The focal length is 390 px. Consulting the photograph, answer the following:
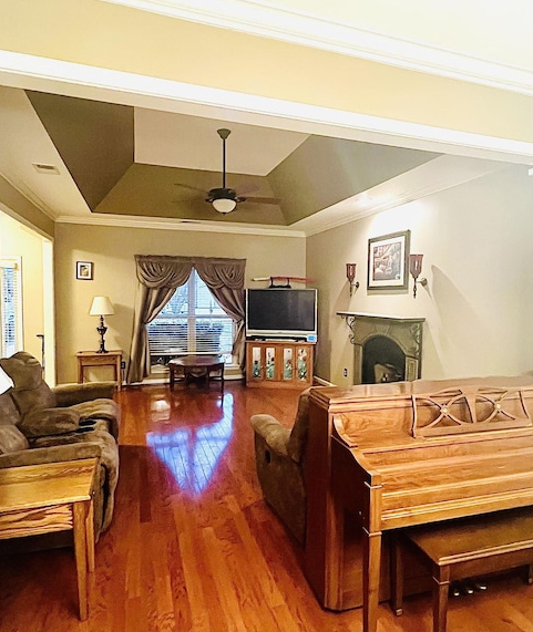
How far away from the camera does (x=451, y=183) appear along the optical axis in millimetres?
3864

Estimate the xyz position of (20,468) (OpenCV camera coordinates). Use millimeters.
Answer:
(-1255, 779, 1939)

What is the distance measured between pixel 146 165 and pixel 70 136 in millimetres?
2576

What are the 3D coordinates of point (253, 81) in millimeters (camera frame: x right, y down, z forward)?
(-62, -1034, 1713)

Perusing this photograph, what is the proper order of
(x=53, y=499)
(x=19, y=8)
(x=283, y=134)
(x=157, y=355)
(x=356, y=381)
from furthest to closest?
1. (x=157, y=355)
2. (x=356, y=381)
3. (x=283, y=134)
4. (x=53, y=499)
5. (x=19, y=8)

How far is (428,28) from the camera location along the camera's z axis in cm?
185

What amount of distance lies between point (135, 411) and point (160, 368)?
1.56 m

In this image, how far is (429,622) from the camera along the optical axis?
1898mm

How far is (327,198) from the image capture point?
509 centimetres

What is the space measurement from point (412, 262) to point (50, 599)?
405 cm

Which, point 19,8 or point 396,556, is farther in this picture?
point 396,556

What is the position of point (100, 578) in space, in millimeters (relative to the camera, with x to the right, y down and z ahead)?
(-894, 1406, 2070)

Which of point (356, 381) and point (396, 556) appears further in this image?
point (356, 381)

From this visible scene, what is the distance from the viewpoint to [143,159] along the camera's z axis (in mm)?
5167

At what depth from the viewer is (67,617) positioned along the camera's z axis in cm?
183

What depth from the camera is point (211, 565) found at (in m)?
2.21

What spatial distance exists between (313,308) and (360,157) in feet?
9.61

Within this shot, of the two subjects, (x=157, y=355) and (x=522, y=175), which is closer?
(x=522, y=175)

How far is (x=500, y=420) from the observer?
2106 millimetres

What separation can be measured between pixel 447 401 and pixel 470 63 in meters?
1.74

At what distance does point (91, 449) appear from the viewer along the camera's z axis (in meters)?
2.12

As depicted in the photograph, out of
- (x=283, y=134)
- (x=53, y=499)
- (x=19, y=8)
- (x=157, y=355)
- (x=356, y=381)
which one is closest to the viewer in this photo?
(x=19, y=8)

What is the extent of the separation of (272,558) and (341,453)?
100cm
